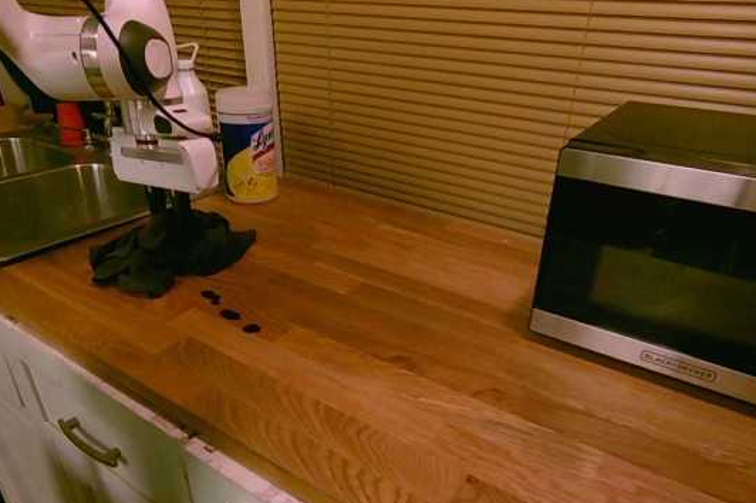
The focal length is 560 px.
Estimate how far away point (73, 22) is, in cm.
65.5
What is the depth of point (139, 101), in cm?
75.5
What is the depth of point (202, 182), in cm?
77.9
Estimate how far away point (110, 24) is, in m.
0.648
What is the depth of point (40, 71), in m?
0.660
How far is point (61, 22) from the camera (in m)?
0.657
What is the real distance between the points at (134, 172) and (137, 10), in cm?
23.4
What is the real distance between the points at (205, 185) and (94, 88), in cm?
17.6
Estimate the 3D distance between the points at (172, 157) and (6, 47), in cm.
22.4
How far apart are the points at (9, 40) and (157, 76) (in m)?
0.155
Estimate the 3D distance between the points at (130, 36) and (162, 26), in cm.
10.5
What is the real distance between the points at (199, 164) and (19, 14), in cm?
25.2
